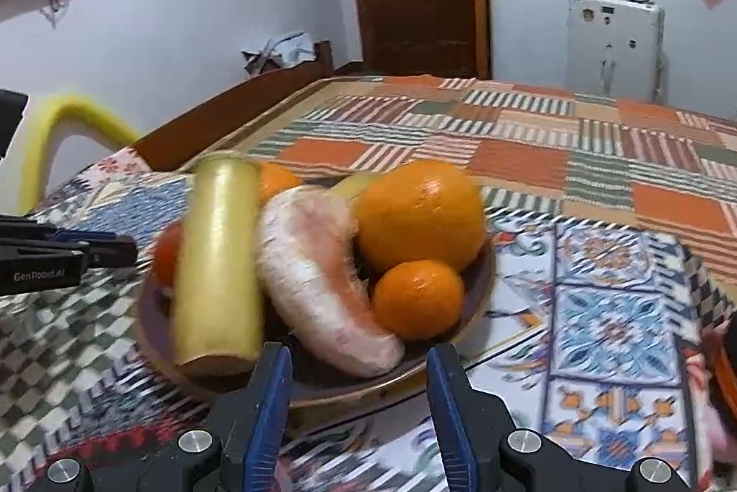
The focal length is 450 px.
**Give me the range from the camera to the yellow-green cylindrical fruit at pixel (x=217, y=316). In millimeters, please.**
Depth: 163 millimeters.

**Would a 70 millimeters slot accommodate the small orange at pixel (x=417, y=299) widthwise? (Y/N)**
Y

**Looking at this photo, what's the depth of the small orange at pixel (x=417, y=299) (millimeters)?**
I'd say 173 millimeters.

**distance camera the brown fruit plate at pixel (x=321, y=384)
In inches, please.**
I'd estimate 6.8 inches.

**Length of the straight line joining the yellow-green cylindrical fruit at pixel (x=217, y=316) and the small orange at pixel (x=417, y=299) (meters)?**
About 0.078 meters.

